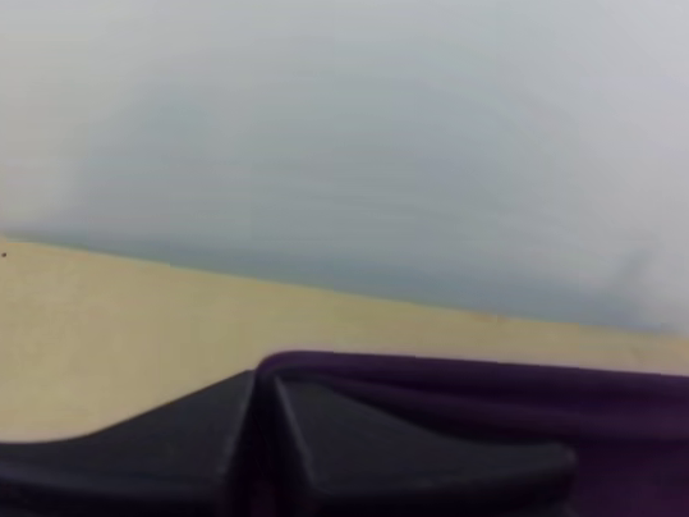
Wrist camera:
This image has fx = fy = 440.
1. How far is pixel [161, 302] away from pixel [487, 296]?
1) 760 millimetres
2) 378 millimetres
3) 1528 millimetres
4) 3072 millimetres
2
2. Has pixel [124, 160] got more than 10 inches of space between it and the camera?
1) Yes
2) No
1
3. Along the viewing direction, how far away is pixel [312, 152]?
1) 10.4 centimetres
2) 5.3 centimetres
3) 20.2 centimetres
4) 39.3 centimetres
4
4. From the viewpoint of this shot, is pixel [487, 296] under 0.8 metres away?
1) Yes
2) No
1
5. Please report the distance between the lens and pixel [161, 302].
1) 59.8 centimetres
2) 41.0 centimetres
2
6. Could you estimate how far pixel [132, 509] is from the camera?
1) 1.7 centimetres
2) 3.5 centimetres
2
